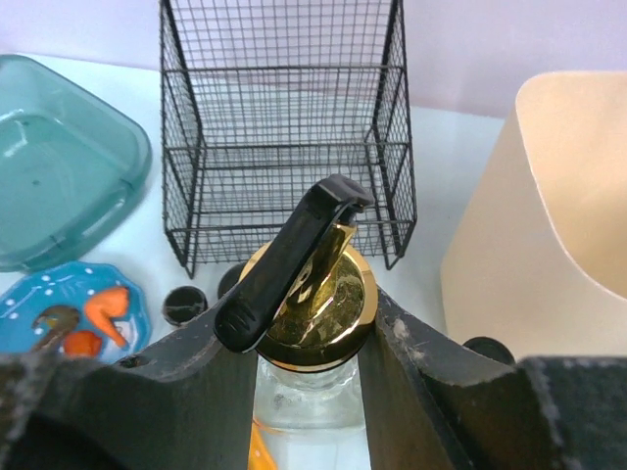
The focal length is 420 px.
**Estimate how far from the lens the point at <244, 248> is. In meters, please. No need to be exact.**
0.54 meters.

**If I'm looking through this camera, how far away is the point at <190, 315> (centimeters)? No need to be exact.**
38 centimeters.

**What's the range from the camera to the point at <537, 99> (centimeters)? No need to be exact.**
34 centimeters.

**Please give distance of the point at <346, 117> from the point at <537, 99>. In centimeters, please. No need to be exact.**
37 centimeters.

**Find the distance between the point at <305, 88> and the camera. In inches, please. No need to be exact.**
28 inches.

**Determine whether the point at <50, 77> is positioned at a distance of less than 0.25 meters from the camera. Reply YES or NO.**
NO.

